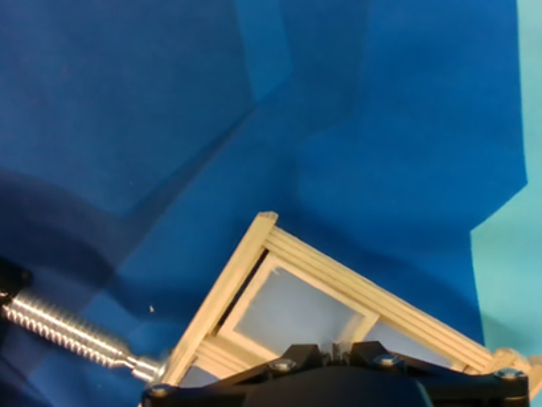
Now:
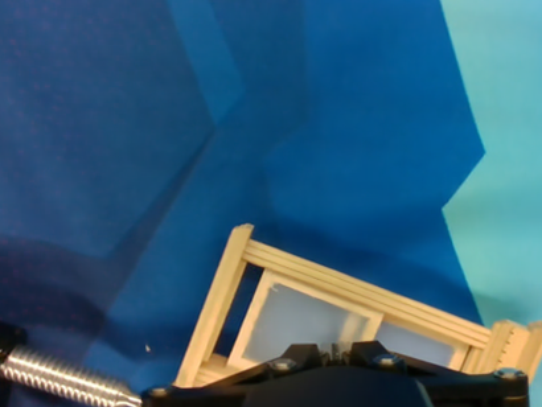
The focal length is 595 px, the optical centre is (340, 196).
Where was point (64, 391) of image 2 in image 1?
[64, 342]
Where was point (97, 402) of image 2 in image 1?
[96, 357]
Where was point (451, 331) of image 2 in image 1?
[452, 349]
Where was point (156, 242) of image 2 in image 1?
[175, 209]
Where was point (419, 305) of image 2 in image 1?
[427, 320]
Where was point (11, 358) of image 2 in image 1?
[16, 301]
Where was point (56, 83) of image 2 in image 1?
[94, 29]
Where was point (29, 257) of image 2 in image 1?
[44, 200]
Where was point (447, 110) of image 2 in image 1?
[498, 133]
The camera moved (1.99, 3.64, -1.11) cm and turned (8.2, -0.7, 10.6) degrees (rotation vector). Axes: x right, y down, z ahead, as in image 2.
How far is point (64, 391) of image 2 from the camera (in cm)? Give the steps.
Match in image 1: (64, 342)
Lens distortion: small
Without the rotation = (64, 342) rotated by (-8.2, 0.7, -10.6) degrees = (99, 486)
Shift in y = 486 - 391 = 95 px
Pixels from centre = 486 - 196 = 290 px
Depth = (focal length * move down - pixels from centre * move ahead) / shift = (595 * 3.64 - 290 * (-1.11)) / 95 = (2165.8 - (-321.9)) / 95 = 2487.7 / 95 = 26.2 cm
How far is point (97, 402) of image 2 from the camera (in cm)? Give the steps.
Match in image 1: (96, 357)
Lens distortion: small
Without the rotation = (96, 357) rotated by (-8.2, 0.7, -10.6) degrees = (134, 496)
Shift in y = 496 - 402 = 94 px
Pixels from centre = 496 - 196 = 300 px
Depth = (focal length * move down - pixels from centre * move ahead) / shift = (595 * 3.64 - 300 * (-1.11)) / 94 = (2165.8 - (-333)) / 94 = 2498.8 / 94 = 26.6 cm
